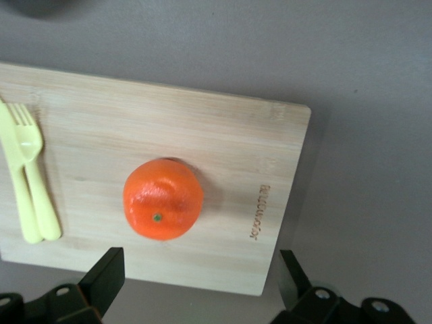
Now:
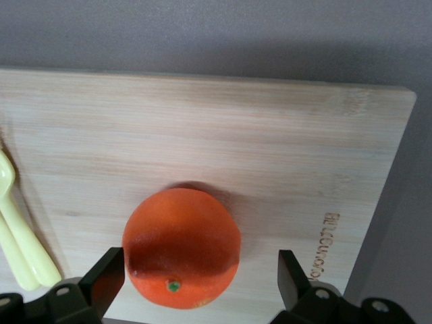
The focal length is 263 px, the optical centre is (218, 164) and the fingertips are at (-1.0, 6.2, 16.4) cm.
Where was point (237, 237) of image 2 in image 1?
[201, 193]
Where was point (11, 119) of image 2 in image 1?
[48, 104]
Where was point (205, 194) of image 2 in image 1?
[181, 164]
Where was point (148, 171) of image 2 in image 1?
[143, 148]
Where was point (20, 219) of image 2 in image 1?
[40, 180]
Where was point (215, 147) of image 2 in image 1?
[190, 134]
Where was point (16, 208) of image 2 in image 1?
[38, 172]
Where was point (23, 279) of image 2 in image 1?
[29, 233]
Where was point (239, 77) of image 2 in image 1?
[208, 90]
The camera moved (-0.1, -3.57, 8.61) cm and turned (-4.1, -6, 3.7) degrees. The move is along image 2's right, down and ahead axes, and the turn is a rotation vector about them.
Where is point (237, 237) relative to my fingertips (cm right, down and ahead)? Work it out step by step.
Same point in image 1: (201, 193)
Lens distortion: small
Without the rotation = (201, 193) rotated by (4.1, 6, -3.7) degrees = (230, 174)
Disparity in y = 174 - 237 = -63 px
Pixels from centre = 174 - 164 = 10 px
Depth = (focal length · move down - pixels from centre · move ahead) / disparity = (263 · (-3.57) - 10 · 8.61) / (-63) = (-938.91 - 86.1) / (-63) = -1025.01 / (-63) = 16.3 cm
Right of the camera = (x - centre x) · depth / focal length = (237 - 218) · 16.3 / 263 = 1.2 cm
Down from the camera = (y - centre y) · depth / focal length = (237 - 164) · 16.3 / 263 = 4.5 cm
From the fingertips = (right, down, depth) - fingertips = (1.2, 4.5, 16.3) - (-1.0, 6.2, 16.4) = (2.2, -1.7, -0.1) cm
Between the fingers? maybe
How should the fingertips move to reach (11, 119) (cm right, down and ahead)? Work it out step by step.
Same point in image 1: (48, 104)
Lens distortion: small
Without the rotation = (48, 104) rotated by (4.1, 6, -3.7) degrees = (78, 98)
Disparity in x = 78 - 11 = 67 px
Pixels from centre = 78 - 218 = -140 px
Depth = (focal length · move right - pixels from centre · move ahead) / disparity = (263 · (-0.1) - (-140) · 8.61) / 67 = (-26.3 - (-1205.4)) / 67 = 1179.1 / 67 = 17.6 cm
Right of the camera ≈ -14.1 cm
Down from the camera ≈ -3.1 cm
From the fingertips = (right, down, depth) - fingertips = (-14.1, -3.1, 17.6) - (-1.0, 6.2, 16.4) = (-13.1, -9.3, 1.2) cm
Between the fingers? no
